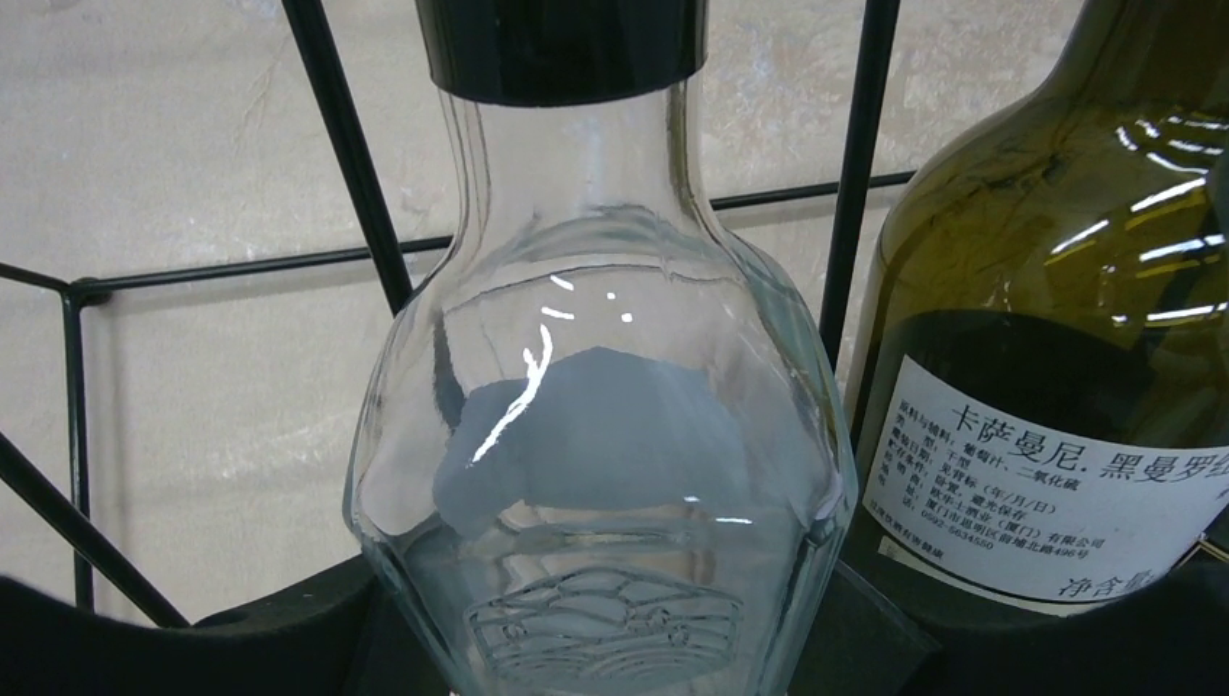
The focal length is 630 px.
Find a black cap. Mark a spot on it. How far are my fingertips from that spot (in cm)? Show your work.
Where the fingertips would meet: at (615, 511), depth ≈ 14.6 cm
Black cap: at (558, 44), depth ≈ 7.2 cm
Forward = object depth - fingertip depth = 7.2 - 14.6 = -7.4 cm
Right of the fingertips ≈ -0.5 cm
Down from the fingertips ≈ -7.2 cm
Straight-line distance = √(forward² + right² + down²) = √((-7.4)² + (-0.5)² + (-7.2)²) = 10.3 cm
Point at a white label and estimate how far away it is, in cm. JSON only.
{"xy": [1047, 486], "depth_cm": 11.2}
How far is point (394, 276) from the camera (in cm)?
11.6
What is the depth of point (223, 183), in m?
0.266
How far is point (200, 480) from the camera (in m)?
0.253
